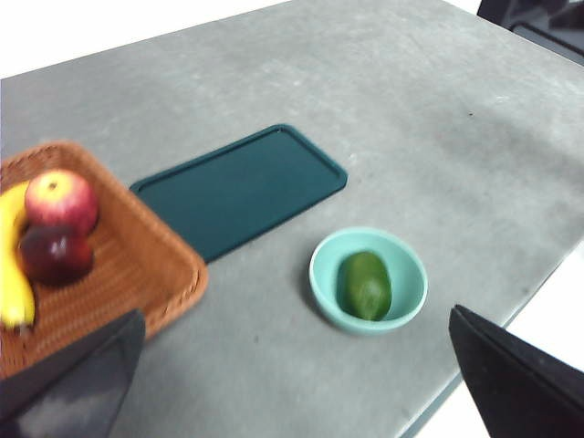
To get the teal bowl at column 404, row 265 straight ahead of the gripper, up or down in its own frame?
down
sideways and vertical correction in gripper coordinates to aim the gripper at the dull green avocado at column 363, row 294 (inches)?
2.6 inches to the right; 5.9 inches down
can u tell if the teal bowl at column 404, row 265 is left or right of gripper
right
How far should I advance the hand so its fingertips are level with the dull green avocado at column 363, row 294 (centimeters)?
26.8 centimeters
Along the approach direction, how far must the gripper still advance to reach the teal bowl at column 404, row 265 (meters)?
0.306 meters
